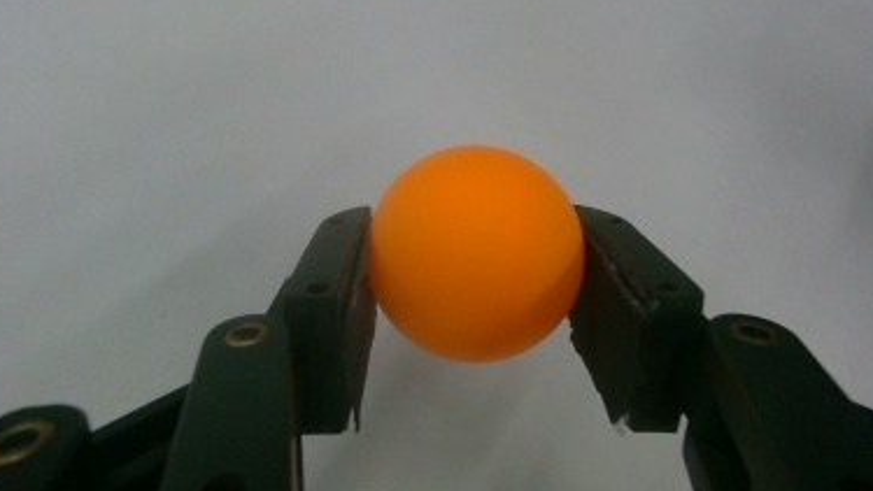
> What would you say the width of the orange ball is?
1.3 inches.
